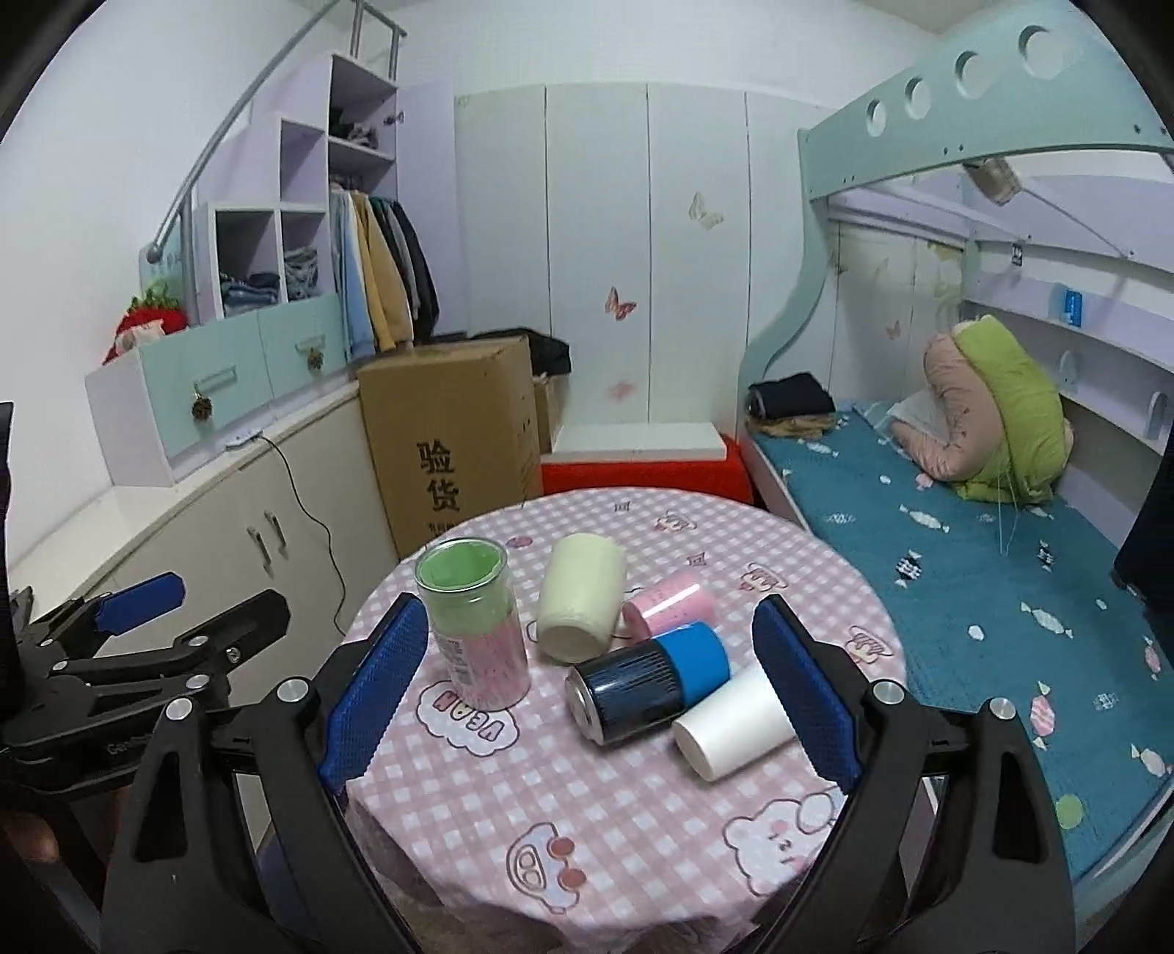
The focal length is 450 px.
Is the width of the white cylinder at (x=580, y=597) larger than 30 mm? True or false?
True
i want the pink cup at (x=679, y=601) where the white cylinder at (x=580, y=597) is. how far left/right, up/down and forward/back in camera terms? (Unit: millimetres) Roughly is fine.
Left 83 mm, up 6 mm, back 4 mm
